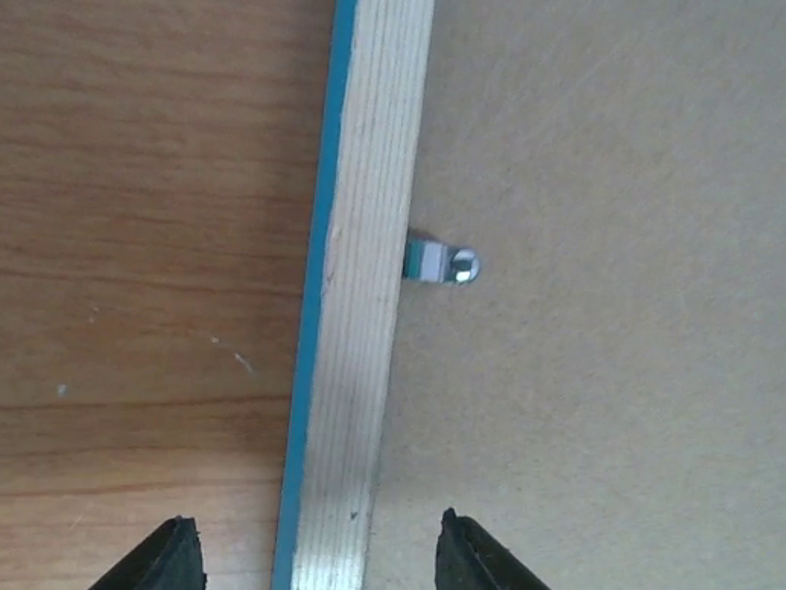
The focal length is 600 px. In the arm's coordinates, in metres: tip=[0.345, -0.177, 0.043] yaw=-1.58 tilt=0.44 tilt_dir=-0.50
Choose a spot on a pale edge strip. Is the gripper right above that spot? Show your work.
Pale edge strip: at (396, 0)
Going straight down, the gripper lands at: (300, 519)
Offset right in the image ≈ 0.019 m
Offset up in the image ≈ 0.096 m
Image right, in the arm's axes = (cos(yaw), sin(yaw)) = (cos(-1.58), sin(-1.58)) = (-0.009, -1.000)
Image up, in the arm's axes = (-sin(yaw), cos(yaw)) = (1.000, -0.009)
Move = offset right · image right + offset up · image up = 0.019 · (-0.009, -1.000) + 0.096 · (1.000, -0.009) = (0.096, -0.020) m
Goal = tip + move = (0.345, -0.177) + (0.096, -0.020) = (0.441, -0.197) m
Distance to move = √(0.096² + (-0.020)²) = 0.098 m
Lined up (within 0.02 m)? 0.098 ≥ 0.02, so no
